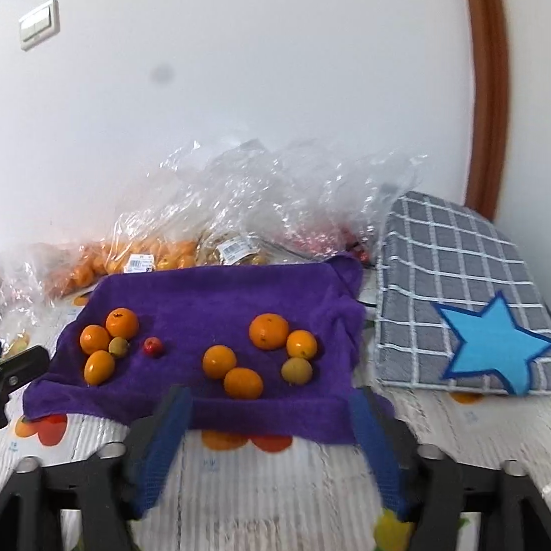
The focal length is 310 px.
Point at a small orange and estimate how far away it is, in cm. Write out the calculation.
Location: (241, 382)
Opposite edges: (223, 383), (262, 383)
Span in the image = 262 - 223 = 39 px
True span ≈ 3.6 cm
Depth = focal length · true span / span in the image = 310 · 3.6 / 39 = 28.6 cm
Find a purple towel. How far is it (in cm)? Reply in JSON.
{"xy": [199, 308], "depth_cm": 39.5}
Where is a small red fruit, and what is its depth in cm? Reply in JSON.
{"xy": [152, 346], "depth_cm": 32.6}
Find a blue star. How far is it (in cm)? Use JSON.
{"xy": [493, 344], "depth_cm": 27.3}
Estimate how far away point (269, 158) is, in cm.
35.7
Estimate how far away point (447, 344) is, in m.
0.287
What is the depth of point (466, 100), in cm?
40.0
